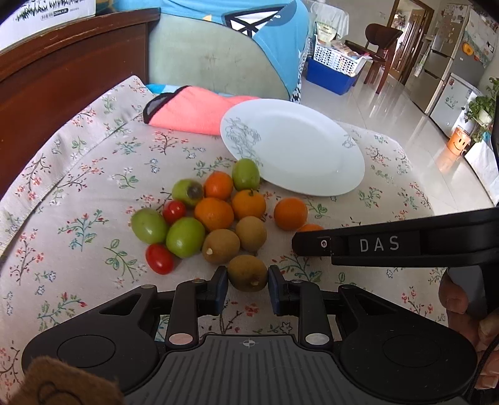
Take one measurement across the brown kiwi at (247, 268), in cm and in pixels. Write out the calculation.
Actual size ≈ 2.4 cm
Endpoints: (247, 254), (247, 292)
Apparent size = 292 − 254 = 38 px
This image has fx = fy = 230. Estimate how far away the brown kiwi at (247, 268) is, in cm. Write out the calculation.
Distance = focal length × actual size ÷ apparent size = 230 × 2.4 ÷ 38 = 14.5 cm
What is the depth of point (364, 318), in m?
0.07
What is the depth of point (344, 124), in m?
0.42
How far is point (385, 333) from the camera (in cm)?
5.7
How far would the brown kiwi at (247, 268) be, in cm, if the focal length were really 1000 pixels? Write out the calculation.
Distance = focal length × actual size ÷ apparent size = 1000 × 2.4 ÷ 38 = 63.2 cm
